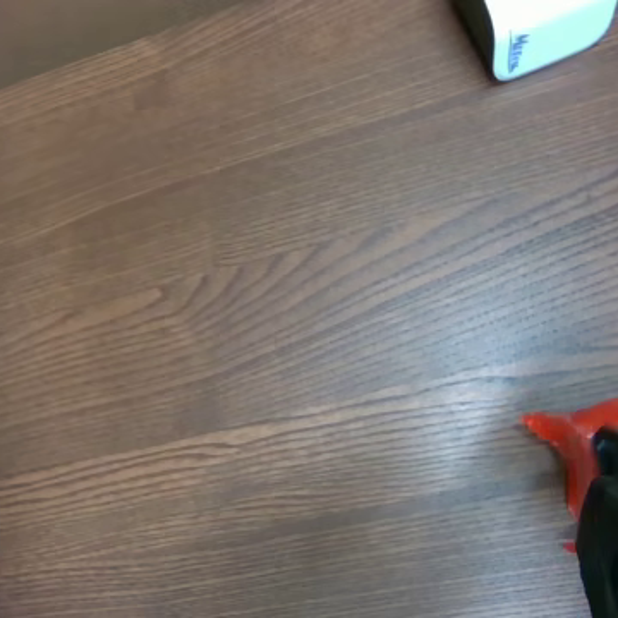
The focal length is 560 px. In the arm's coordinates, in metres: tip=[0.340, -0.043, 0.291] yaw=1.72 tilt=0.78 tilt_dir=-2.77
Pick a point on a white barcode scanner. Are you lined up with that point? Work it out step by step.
White barcode scanner: at (527, 33)
Where the gripper would land, going straight down: (369, 490)
Error right in the image ≈ 0.125 m
Error up in the image ≈ 0.308 m
Image right, in the arm's axes = (cos(yaw), sin(yaw)) = (cos(1.72), sin(1.72)) = (-0.149, 0.989)
Image up, in the arm's axes = (-sin(yaw), cos(yaw)) = (-0.989, -0.149)
Move = error right × image right + error up × image up = 0.125 × (-0.149, 0.989) + 0.308 × (-0.989, -0.149) = (-0.323, 0.078) m
New position = tip + move = (0.340, -0.043) + (-0.323, 0.078) = (0.017, 0.035) m
Distance to move = √((-0.323)² + 0.078²) = 0.332 m
Lined up (within 0.02 m)? 0.332 ≥ 0.02, so no
